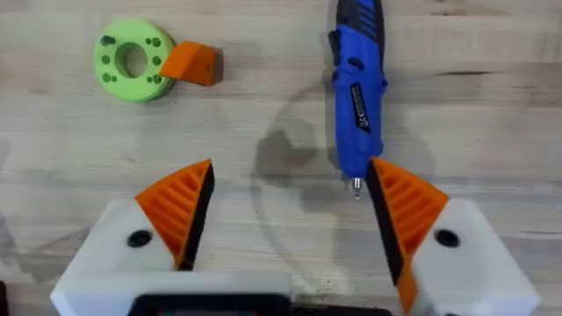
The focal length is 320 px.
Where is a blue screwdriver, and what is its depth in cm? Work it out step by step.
Pixel: (356, 38)
Endpoints: (336, 99), (381, 97)
Size in pixels = sqrt((381 - 336)^2 + (99 - 97)^2) = 45 px
Actual size ≈ 4.5 cm
Distance = focal length * actual size / size in pixels = 320 * 4.5 / 45 = 32.0 cm
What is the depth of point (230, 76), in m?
0.36
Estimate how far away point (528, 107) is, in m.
0.34
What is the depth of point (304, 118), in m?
0.36
